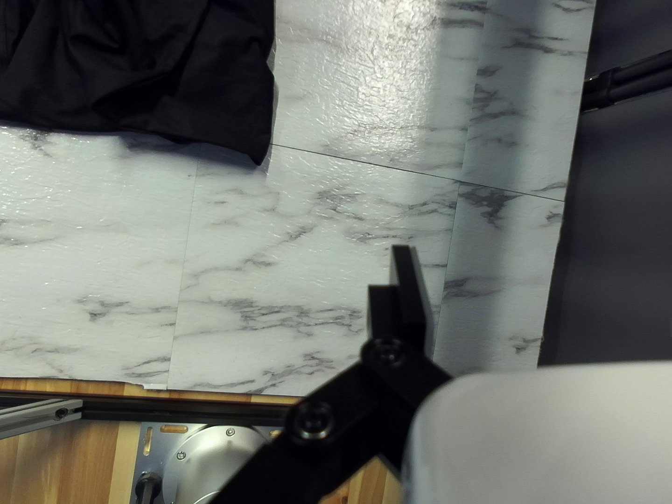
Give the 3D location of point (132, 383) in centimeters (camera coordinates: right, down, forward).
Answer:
(-21.2, 13.8, 51.7)

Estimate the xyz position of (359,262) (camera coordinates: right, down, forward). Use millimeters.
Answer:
(27, 12, 573)

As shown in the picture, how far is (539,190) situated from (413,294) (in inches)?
22.51

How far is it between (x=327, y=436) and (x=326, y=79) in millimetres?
509

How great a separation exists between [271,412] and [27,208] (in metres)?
0.33

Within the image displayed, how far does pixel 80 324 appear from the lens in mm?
500

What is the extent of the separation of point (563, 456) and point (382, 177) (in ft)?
1.71

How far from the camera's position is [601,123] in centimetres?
62.4

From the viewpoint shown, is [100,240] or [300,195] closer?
[100,240]

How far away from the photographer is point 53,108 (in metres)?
0.47

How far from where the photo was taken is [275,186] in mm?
542

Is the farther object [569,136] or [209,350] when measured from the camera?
[569,136]

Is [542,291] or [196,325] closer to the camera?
[196,325]

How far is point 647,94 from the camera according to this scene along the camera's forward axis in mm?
566

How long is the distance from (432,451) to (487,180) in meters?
0.58

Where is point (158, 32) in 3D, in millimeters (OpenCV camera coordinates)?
(-174, -215, 486)

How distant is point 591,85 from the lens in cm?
63.8

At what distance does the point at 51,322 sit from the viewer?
49.3 cm

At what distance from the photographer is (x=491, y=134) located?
60.6 cm

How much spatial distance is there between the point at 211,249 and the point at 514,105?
407mm

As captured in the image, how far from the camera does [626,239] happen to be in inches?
22.73
